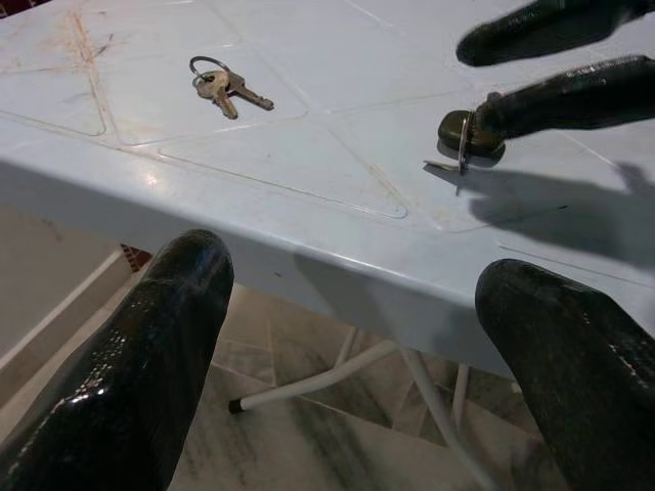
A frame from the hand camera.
In terms of distance to the camera, between pixel (335, 246) and pixel (510, 421) the larger belongs to pixel (510, 421).
The vector from pixel (169, 387) to pixel (597, 16) has a length of one hundred eighty-seven millimetres.
Along the camera's viewing axis, pixel (165, 398) is sixty-four millimetres out.
Pixel (341, 49) lies at roughly three hundred four millimetres from the camera.
